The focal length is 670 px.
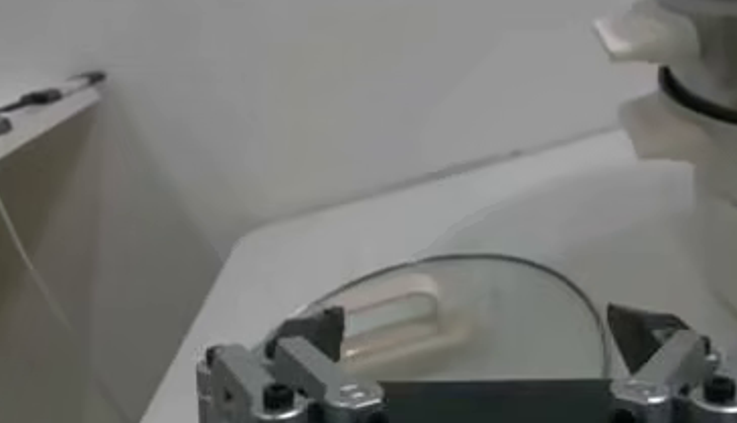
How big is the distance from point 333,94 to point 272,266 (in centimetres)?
19.8

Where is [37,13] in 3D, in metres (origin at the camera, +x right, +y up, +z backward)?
(-0.346, 0.210, -0.726)

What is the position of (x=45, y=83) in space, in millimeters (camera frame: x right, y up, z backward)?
(-350, 141, -758)

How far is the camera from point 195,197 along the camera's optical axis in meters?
0.801

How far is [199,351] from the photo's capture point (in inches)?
22.93

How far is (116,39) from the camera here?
729 millimetres

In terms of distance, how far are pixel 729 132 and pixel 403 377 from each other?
0.854 ft

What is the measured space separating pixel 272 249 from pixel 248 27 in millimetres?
236

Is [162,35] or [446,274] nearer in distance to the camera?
[446,274]

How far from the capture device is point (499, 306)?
49.7 cm

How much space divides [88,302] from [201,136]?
27.5 cm

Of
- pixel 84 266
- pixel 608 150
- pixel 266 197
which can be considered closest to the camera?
pixel 608 150

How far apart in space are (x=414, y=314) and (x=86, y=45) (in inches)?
18.75

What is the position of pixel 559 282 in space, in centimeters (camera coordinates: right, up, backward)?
(14.6, -5.4, -49.9)

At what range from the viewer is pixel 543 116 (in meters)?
0.721

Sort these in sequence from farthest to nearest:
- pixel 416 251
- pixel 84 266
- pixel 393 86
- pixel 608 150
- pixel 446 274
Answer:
pixel 84 266
pixel 393 86
pixel 608 150
pixel 416 251
pixel 446 274

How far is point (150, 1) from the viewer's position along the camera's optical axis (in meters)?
0.708

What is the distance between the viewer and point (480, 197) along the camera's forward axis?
0.677m

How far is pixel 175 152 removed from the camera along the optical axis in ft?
2.556

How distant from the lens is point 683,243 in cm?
49.1

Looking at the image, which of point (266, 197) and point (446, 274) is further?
point (266, 197)

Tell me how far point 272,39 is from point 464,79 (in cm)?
21.0

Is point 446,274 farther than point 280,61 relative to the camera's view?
No
